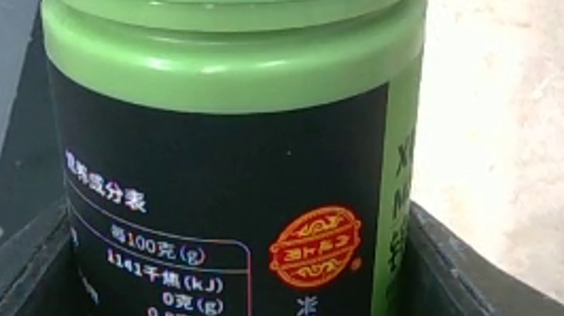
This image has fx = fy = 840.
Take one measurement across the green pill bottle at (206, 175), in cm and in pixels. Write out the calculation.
Physical size ≈ 4.4 cm
Edges: (66, 180), (410, 169)
Size in the image = √((410 - 66)² + (180 - 169)²) = 344 px
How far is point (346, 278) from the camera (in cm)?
10.6
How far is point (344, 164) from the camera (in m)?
0.098
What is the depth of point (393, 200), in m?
0.108
